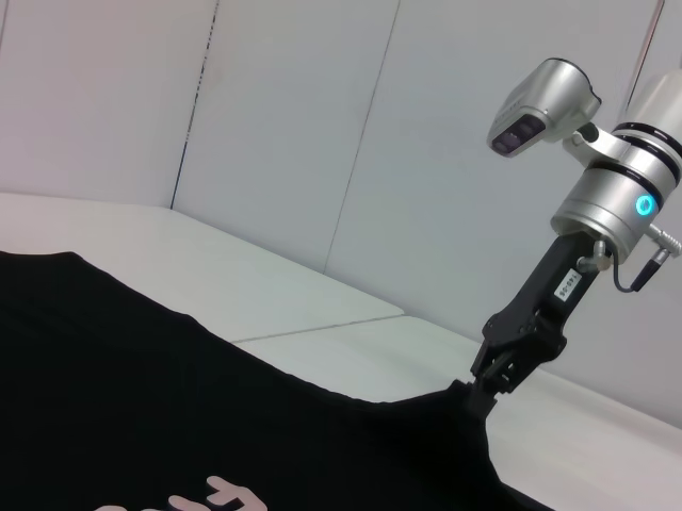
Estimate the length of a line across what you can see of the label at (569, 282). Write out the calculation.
True size ~ 2.6 cm
Edges: (559, 297), (577, 272)
Size in the image = sqrt((577 - 559)**2 + (297 - 272)**2) = 31 px
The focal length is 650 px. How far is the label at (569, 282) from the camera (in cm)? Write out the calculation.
Depth = focal length * true size / size in the image = 650 * 2.6 / 31 = 54.5 cm
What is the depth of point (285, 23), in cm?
114.0
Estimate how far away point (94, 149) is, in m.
1.112
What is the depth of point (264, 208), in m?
1.175
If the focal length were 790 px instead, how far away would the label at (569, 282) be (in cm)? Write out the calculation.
Depth = focal length * true size / size in the image = 790 * 2.6 / 31 = 66.3 cm
